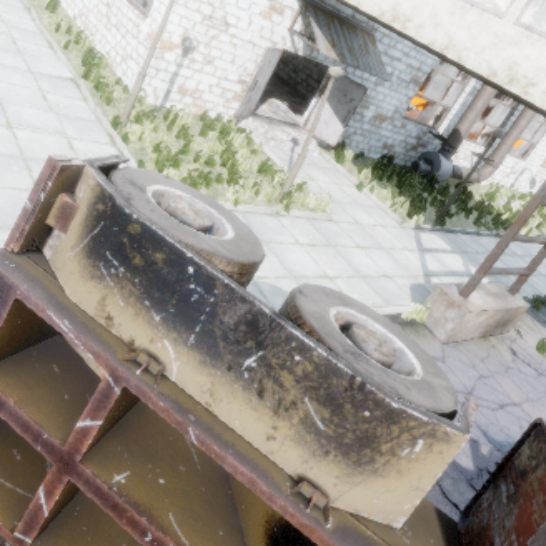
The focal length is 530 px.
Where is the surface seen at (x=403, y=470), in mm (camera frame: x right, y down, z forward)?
(707, 1037, 3104)

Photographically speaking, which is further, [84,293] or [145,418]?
[145,418]

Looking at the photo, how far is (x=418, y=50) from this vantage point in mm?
17448

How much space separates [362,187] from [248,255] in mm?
12526

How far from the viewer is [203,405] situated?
10.6 feet

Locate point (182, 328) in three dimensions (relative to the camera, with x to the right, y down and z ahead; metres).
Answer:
(-0.52, 0.30, 3.17)

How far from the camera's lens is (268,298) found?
8786 millimetres

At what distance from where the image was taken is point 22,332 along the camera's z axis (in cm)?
355

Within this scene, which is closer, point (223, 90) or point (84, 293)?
point (84, 293)

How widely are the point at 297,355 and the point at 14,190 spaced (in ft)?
21.1

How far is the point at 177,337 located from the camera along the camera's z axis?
10.5ft

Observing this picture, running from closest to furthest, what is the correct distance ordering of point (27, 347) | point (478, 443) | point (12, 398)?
point (12, 398), point (27, 347), point (478, 443)

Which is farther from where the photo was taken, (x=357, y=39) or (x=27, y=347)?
(x=357, y=39)

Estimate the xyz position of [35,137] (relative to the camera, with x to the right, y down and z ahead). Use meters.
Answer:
(-4.26, -2.46, 9.26)

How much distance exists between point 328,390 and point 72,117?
961 centimetres

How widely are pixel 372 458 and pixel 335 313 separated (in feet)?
3.37

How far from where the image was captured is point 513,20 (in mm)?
8816

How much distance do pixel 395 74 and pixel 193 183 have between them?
10.5 m

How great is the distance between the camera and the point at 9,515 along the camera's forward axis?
3589 mm

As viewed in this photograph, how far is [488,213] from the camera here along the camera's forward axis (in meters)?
21.4

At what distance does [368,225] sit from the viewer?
45.3 feet

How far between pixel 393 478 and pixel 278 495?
646 mm

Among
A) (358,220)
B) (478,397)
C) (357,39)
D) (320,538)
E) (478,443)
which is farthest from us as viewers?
(357,39)
